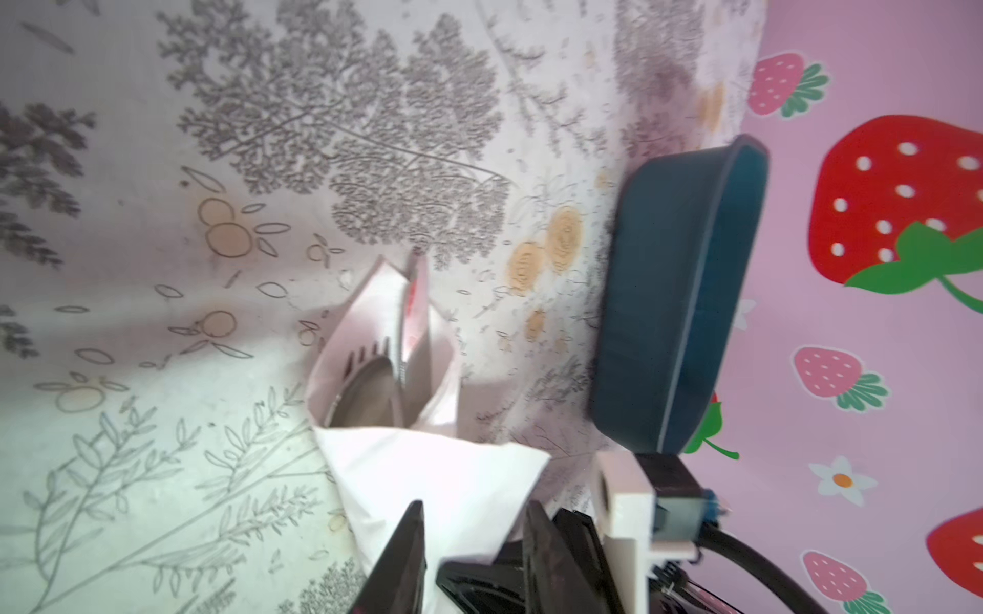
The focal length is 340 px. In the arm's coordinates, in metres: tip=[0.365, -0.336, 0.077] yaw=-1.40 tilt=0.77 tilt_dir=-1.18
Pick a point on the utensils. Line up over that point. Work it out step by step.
Utensils: pixel (370, 372)
Going straight down, the gripper lands at: (375, 431)
Offset right in the picture: about 0.008 m
Offset up in the picture: about 0.014 m
Picture right, in the arm's axes = (cos(yaw), sin(yaw)) = (cos(-1.40), sin(-1.40)) = (0.170, -0.985)
Picture up, in the arm's axes = (-sin(yaw), cos(yaw)) = (0.985, 0.170)
Move = offset right * picture right + offset up * picture up = 0.008 * (0.170, -0.985) + 0.014 * (0.985, 0.170) = (0.015, -0.005) m
Target = tip + move = (0.365, -0.336) + (0.015, -0.005) = (0.380, -0.341) m
Distance to move = sqrt(0.015^2 + (-0.005)^2) = 0.016 m
Lined up before moving (within 0.02 m)? 0.016 < 0.02, so yes
